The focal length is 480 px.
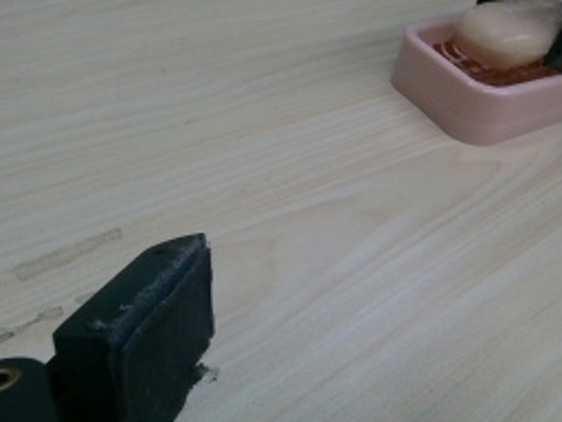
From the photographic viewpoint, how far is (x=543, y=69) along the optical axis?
0.253 metres

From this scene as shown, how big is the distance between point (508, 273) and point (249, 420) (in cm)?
12.5

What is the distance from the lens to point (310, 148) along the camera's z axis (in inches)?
9.92

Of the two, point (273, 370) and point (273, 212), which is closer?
point (273, 370)

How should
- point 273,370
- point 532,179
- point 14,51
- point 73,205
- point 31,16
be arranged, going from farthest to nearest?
point 31,16
point 14,51
point 532,179
point 73,205
point 273,370

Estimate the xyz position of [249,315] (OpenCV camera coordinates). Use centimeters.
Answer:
(-1.1, 3.9, 18.1)

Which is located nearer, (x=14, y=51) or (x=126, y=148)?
(x=126, y=148)

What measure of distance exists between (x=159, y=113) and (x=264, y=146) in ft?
0.199

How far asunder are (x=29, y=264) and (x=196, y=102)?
0.124m

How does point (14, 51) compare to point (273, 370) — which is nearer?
point (273, 370)

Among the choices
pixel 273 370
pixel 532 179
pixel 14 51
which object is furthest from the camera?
pixel 14 51

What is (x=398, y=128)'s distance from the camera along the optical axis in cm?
26.9

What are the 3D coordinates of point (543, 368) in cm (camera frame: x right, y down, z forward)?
(10.0, 6.0, 16.6)

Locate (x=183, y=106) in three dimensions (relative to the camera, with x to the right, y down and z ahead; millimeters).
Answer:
(-52, -57, 272)

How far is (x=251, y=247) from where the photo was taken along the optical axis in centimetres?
20.4

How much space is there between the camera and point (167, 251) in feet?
0.293

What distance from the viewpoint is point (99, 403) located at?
0.067m

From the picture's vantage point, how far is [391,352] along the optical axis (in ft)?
0.559

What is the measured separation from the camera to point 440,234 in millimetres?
212

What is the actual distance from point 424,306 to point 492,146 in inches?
4.93

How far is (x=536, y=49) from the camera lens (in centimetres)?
24.7

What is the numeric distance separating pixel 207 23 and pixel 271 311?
0.771ft
